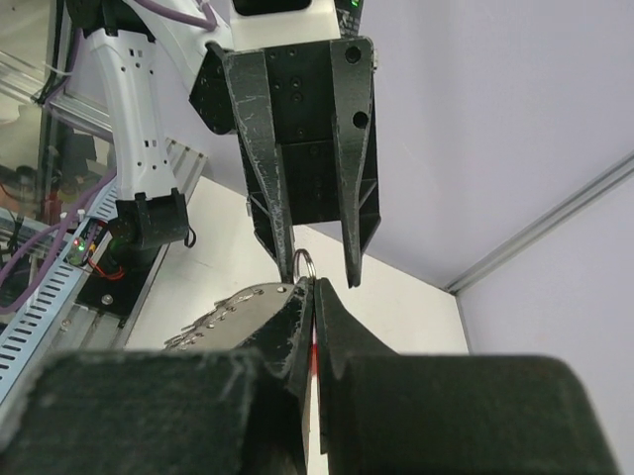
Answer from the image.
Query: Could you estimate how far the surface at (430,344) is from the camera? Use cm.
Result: 83.6 centimeters
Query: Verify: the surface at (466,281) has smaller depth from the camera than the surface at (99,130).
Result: No
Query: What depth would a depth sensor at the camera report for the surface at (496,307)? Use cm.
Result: 91.7 centimeters
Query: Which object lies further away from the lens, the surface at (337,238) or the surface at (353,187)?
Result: The surface at (337,238)
